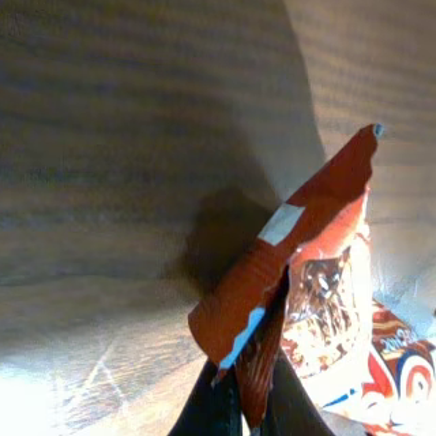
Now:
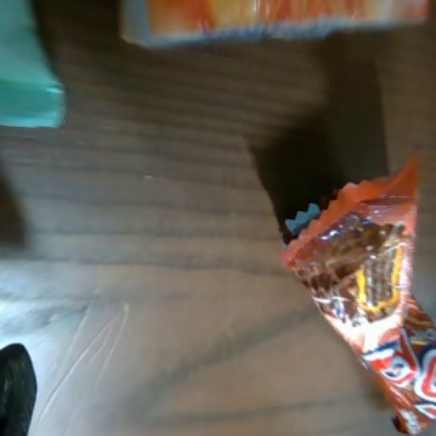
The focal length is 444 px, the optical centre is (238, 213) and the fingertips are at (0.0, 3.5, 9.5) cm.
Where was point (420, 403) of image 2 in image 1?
[397, 425]
